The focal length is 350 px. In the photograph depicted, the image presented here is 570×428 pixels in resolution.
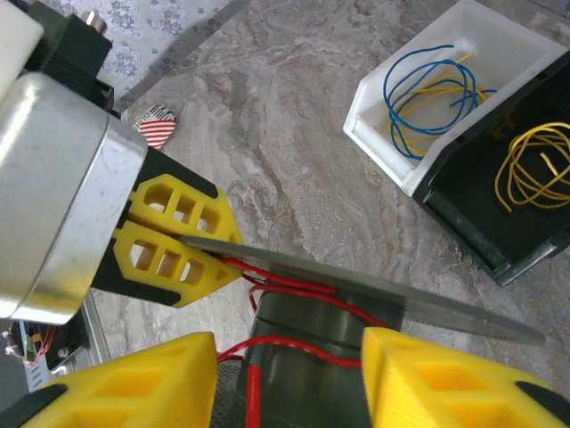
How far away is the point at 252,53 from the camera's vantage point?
57.6 cm

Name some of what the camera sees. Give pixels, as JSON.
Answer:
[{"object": "white bin", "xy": [378, 133]}]

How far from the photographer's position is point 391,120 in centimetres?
41.2

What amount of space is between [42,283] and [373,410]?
7.6 centimetres

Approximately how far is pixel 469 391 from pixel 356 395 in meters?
0.107

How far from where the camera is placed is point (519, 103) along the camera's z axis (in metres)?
0.312

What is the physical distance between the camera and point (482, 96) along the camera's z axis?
38.4cm

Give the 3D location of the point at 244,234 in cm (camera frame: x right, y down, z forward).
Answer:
(-5.5, 2.6, 46.1)

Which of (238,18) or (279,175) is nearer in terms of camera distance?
(279,175)

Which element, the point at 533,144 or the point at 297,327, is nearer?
the point at 297,327

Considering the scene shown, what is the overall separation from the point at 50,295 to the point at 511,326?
12.9cm

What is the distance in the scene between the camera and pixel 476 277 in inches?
13.53

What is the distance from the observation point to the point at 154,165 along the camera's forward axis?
5.20 inches

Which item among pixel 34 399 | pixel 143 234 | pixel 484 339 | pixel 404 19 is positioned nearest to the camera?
pixel 34 399

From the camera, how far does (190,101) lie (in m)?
0.593

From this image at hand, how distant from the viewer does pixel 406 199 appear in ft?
1.303

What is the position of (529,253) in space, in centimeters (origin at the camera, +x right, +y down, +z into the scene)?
(19.9, 3.2, 28.1)

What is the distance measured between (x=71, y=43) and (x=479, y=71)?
17.43 inches
